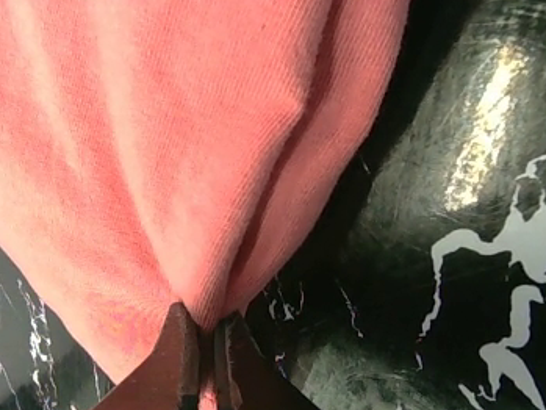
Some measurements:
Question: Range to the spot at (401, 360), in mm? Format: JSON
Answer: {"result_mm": 126}

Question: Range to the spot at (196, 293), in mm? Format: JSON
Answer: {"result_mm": 127}

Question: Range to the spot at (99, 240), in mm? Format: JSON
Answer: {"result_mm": 155}

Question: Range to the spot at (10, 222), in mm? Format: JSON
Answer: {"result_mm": 175}

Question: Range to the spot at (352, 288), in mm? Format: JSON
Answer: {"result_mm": 130}

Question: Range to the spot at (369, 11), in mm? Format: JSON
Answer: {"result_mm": 100}

